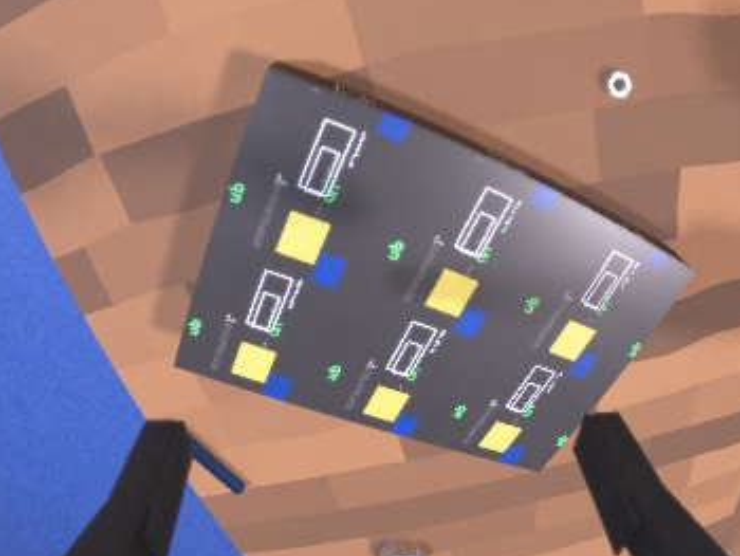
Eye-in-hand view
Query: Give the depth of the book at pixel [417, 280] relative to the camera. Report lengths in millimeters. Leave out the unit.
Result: 215
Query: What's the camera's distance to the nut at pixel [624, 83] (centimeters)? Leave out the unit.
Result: 20.0
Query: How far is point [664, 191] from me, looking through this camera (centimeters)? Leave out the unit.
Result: 22.7
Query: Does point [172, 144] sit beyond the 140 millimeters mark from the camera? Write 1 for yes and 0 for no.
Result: 1
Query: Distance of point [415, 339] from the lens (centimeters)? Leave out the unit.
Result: 22.9
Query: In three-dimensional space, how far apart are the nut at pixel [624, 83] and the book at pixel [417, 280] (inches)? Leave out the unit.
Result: 4.7
